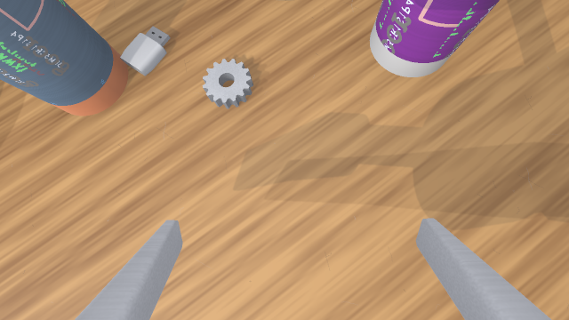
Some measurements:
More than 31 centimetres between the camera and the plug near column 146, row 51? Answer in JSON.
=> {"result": false}
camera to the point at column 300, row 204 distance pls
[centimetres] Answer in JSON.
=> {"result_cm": 15.1}
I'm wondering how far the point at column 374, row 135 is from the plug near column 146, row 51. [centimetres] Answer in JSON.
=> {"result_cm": 15.3}
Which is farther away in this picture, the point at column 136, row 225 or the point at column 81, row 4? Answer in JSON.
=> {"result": "point at column 81, row 4"}
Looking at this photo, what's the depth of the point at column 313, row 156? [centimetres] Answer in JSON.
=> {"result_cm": 15.7}
